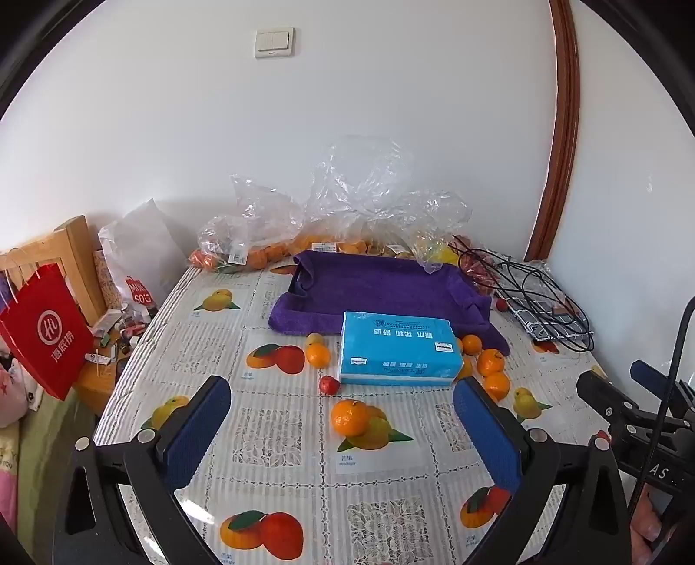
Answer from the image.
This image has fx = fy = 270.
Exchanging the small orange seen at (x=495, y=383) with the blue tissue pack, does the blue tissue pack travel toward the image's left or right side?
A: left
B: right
B
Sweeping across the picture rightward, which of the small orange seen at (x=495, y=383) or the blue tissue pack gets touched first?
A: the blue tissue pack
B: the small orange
A
